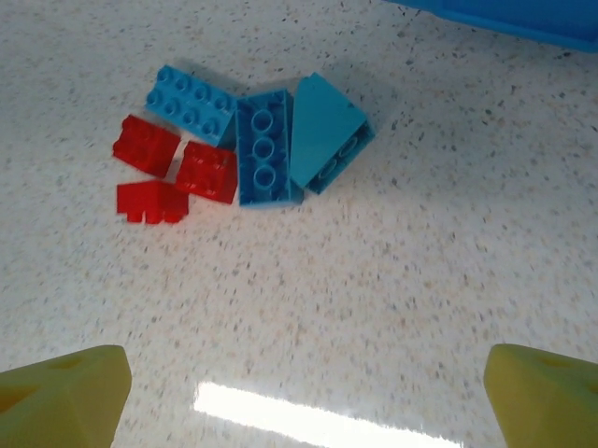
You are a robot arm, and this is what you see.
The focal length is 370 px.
the light blue lego near (264, 114) vs the studs-up blue brick near (190, 103) nearest fingers - the light blue lego
the blue two-compartment tray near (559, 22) vertical misalignment, end effector frame - up by 82 mm
the blue two-compartment tray offset left or right of the gripper - right by 105 mm
